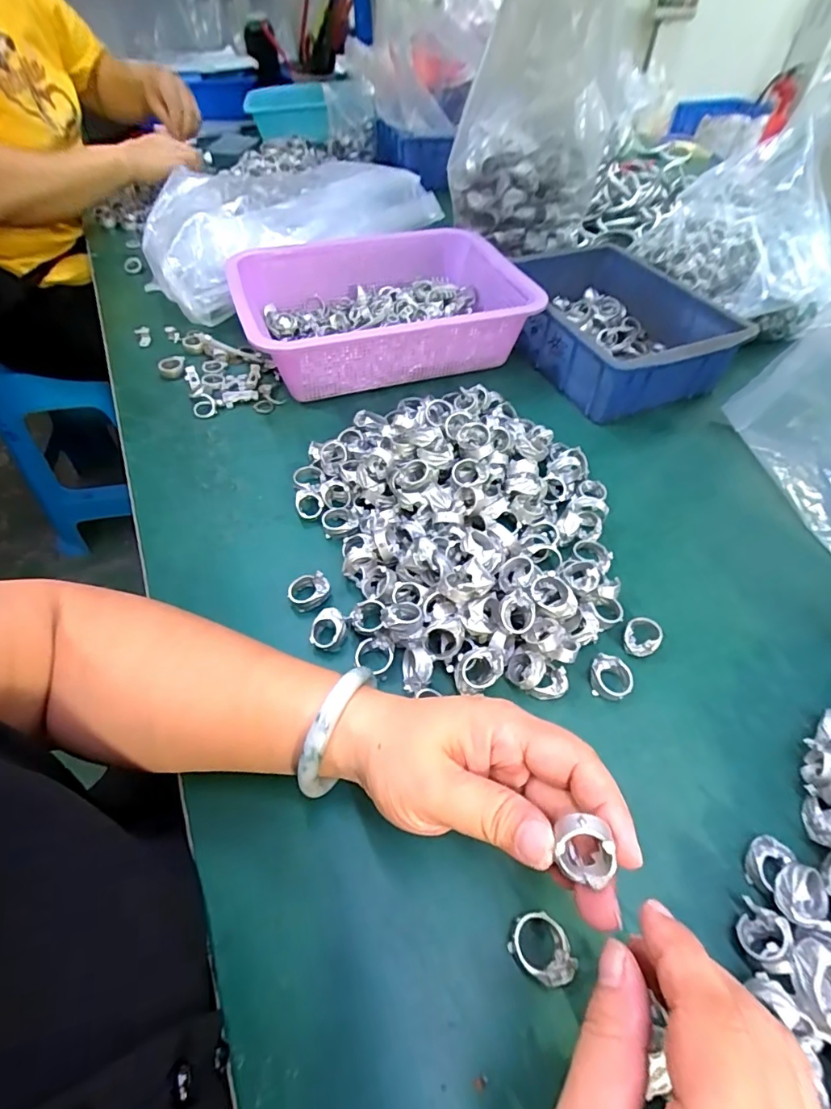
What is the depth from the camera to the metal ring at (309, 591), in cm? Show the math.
Opposite edges: (288, 598), (330, 586)
True span parallel to the image plane ≈ 3.2 cm
Span in pixels = √((330 − 288)² + (598 − 586)²) = 44 px
Focal length ≈ 500 px
Depth = focal length × true span / span in pixels = 500 × 3.2 / 44 = 36.4 cm
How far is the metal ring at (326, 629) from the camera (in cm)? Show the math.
Opposite edges: (328, 607), (328, 652)
True span parallel to the image plane ≈ 3.1 cm
Span in pixels = 652 − 607 = 45 px
Depth = focal length × true span / span in pixels = 500 × 3.1 / 45 = 34.4 cm
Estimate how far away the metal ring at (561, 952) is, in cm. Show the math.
Opposite edges: (516, 917), (571, 983)
True span parallel to the image plane ≈ 4.1 cm
Span in pixels = √((571 − 516)² + (983 − 917)²) = 86 px
Depth = focal length × true span / span in pixels = 500 × 4.1 / 86 = 23.8 cm
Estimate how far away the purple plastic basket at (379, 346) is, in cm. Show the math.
Opposite edges: (244, 336), (541, 287)
True span parallel to the image plane ≈ 33.1 cm
Span in pixels = √((541 − 244)² + (336 − 287)²) = 301 px
Depth = focal length × true span / span in pixels = 500 × 33.1 / 301 = 55.0 cm
